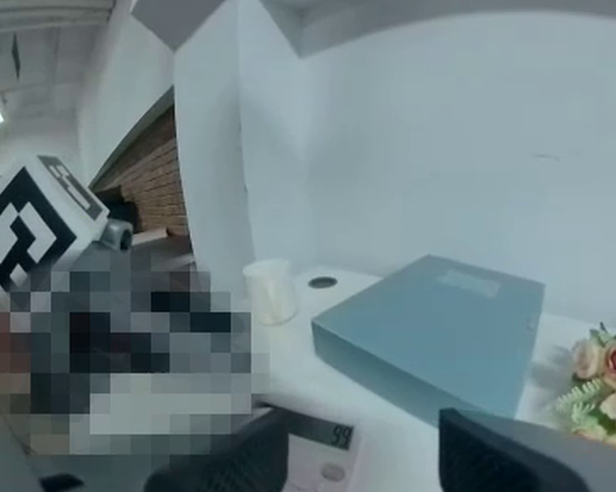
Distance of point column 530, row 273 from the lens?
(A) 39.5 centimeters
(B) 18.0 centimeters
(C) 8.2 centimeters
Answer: (A)
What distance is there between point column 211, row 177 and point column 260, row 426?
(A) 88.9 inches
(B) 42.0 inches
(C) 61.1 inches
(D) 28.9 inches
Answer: (D)
